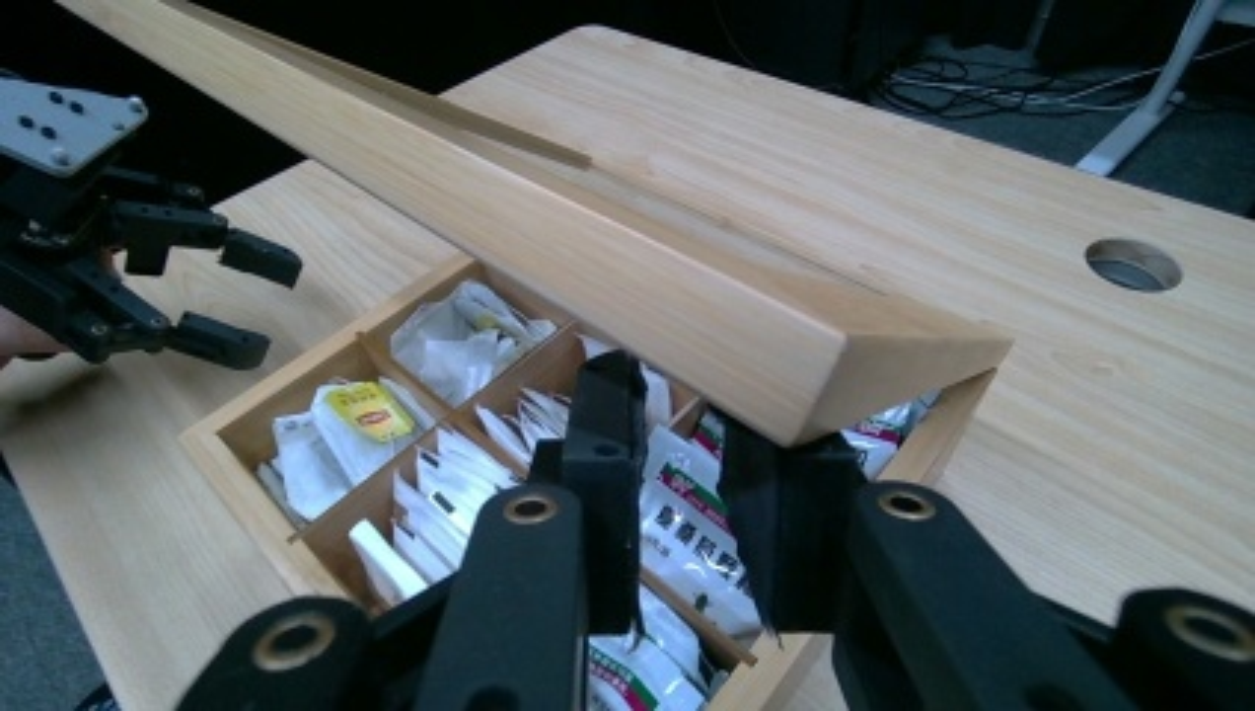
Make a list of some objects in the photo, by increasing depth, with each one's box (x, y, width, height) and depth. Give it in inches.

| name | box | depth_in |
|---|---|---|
| white tea packet | [639, 584, 65, 106] | 7.6 |
| white tea packet | [349, 518, 77, 89] | 8.2 |
| white tea packet | [639, 427, 122, 213] | 8.3 |
| white tea packet | [394, 521, 62, 63] | 8.6 |
| white tea packet | [841, 394, 94, 86] | 8.9 |
| white tea packet | [272, 412, 80, 109] | 9.8 |
| wooden tea box | [184, 258, 811, 450] | 10.0 |
| yellow tea bag packet | [326, 382, 88, 59] | 10.5 |

